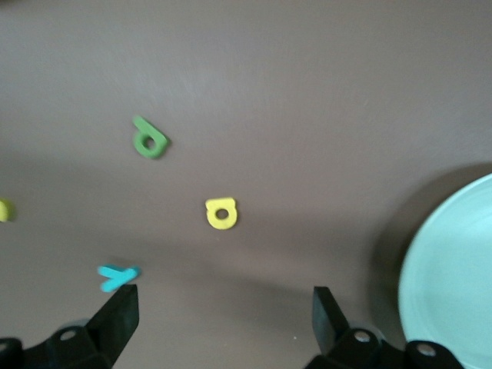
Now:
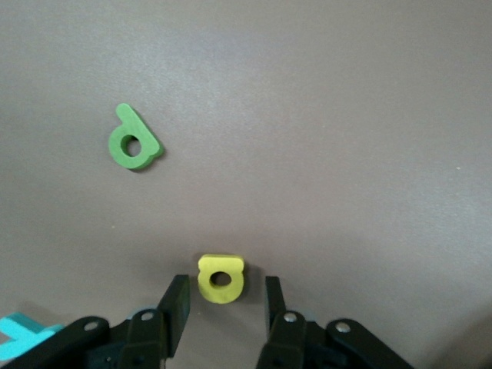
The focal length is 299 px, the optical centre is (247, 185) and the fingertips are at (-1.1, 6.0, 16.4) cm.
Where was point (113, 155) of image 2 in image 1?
[137, 150]
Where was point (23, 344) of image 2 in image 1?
[117, 279]
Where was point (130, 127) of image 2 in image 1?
[144, 130]
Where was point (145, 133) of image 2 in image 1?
[155, 132]
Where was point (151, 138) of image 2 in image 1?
[159, 135]
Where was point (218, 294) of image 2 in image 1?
[221, 223]
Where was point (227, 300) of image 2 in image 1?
[227, 226]
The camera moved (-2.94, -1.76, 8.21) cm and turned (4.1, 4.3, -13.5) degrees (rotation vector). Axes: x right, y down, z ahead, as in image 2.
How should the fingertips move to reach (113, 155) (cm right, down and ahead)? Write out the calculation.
Match in image 1: (137, 150)
Lens distortion: small, but the parallax is too slight for a reliable depth
Depth ~ 15.6 cm
Right of the camera = (x - centre x) * depth / focal length = (113 - 247) * 15.6 / 299 = -7.0 cm
Down from the camera = (y - centre y) * depth / focal length = (155 - 185) * 15.6 / 299 = -1.6 cm
Offset = (right, down, depth) - fingertips = (-7.0, -1.6, 15.6) - (-1.1, 6.0, 16.4) = (-5.9, -7.6, -0.8) cm
Between the fingers? no
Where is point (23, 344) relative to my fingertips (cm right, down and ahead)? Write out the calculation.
Match in image 1: (117, 279)
Lens distortion: small
With the camera's turn undone = (117, 279) rotated by (-4.1, -4.3, 13.5) degrees = (64, 269)
Parallax in y = 269 - 344 = -75 px
Pixels from centre = 269 - 185 = 84 px
Depth = (focal length * move down - pixels from centre * move ahead) / parallax = (299 * (-1.76) - 84 * 8.21) / (-75) = (-526.24 - 689.64) / (-75) = -1215.88 / (-75) = 16.2 cm
Right of the camera ~ -12.3 cm
Down from the camera ~ 8.6 cm
Offset = (right, down, depth) - fingertips = (-12.3, 8.6, 16.2) - (-1.1, 6.0, 16.4) = (-11.2, 2.6, -0.2) cm
Between the fingers? no
